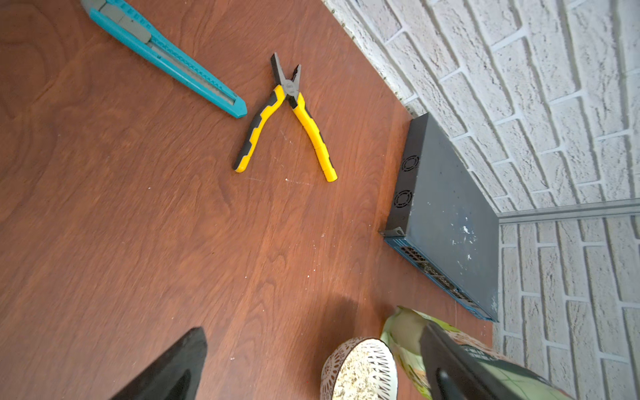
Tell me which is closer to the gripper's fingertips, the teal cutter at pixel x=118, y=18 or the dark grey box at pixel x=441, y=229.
The teal cutter.
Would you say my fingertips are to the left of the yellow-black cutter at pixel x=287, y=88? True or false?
False.
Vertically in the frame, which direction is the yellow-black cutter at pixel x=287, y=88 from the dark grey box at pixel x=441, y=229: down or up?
Up.
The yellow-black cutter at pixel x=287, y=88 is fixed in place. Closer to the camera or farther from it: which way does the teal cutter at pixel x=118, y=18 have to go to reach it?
Farther.
